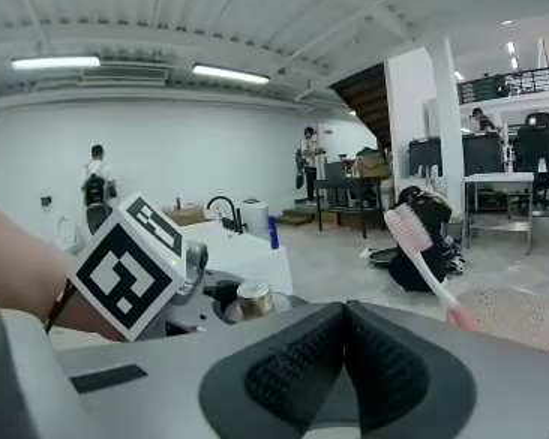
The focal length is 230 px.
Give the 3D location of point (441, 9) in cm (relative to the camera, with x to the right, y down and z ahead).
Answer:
(190.7, -265.5, 158.6)

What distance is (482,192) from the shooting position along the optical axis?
2.091m

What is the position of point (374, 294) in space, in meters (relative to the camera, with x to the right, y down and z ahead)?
(0.834, 0.683, 1.831)

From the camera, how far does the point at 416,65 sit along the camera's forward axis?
2.967 m

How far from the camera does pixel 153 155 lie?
419.6 centimetres

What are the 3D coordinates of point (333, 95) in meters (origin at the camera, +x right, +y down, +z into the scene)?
(1.314, -3.031, 4.881)

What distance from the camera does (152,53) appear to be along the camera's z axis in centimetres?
293.5

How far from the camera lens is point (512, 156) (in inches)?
63.82

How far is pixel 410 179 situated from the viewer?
241.2cm

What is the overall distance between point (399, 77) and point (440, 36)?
104.7 cm

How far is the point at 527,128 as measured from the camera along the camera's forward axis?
1365mm

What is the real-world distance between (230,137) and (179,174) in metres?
1.279

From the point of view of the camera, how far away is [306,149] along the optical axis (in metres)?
4.817

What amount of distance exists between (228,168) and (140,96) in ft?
7.072

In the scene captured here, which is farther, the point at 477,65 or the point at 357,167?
the point at 477,65

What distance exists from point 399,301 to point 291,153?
14.543 ft

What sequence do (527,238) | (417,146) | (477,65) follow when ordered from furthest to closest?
(477,65) → (417,146) → (527,238)

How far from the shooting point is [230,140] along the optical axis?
4.756m

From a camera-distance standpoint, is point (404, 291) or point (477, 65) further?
point (477, 65)

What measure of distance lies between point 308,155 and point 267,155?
3.127 ft

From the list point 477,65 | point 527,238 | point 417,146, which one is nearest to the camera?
point 527,238

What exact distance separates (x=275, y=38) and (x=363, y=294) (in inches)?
140.37
